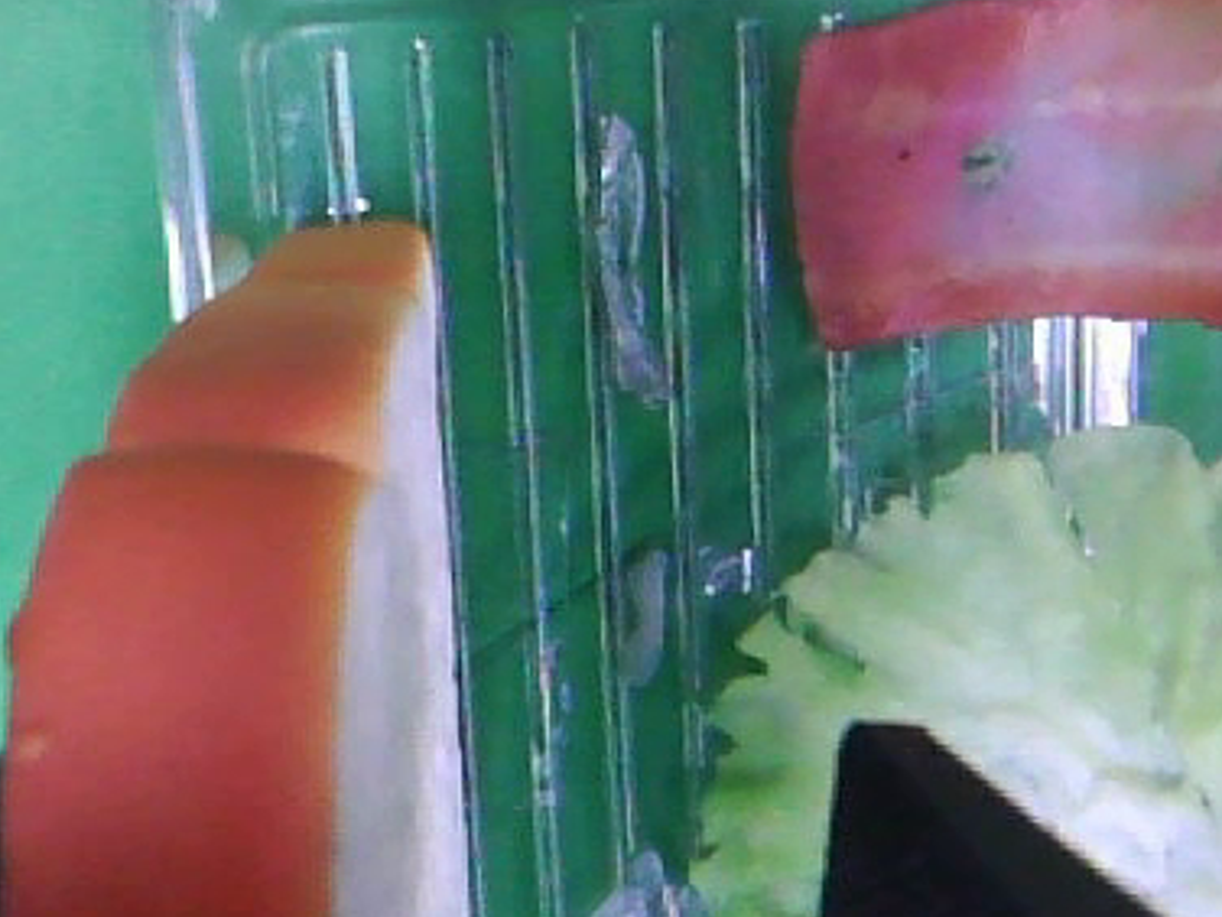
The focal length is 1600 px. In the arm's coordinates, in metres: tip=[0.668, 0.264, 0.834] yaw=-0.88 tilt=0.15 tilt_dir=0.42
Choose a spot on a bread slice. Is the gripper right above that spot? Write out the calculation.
Bread slice: pixel (235, 817)
Where the gripper would land: (411, 495)
Error right in the picture ≈ -0.014 m
Error up in the picture ≈ 0.017 m (measured in the arm's xy plane; from this camera angle, the point appears below the landing spot)
Picture right, in the arm's axes = (cos(yaw), sin(yaw)) = (cos(-0.88), sin(-0.88)) = (0.637, -0.771)
Picture up, in the arm's axes = (-sin(yaw), cos(yaw)) = (0.771, 0.637)
Move = error right × picture right + error up × picture up = -0.014 × (0.637, -0.771) + 0.017 × (0.771, 0.637) = (0.004, 0.022) m
Target = tip + move = (0.668, 0.264) + (0.004, 0.022) = (0.672, 0.286) m
Distance to move = √(0.004² + 0.022²) = 0.022 m
Lined up (within 0.02 m)? 0.022 ≥ 0.02, so no
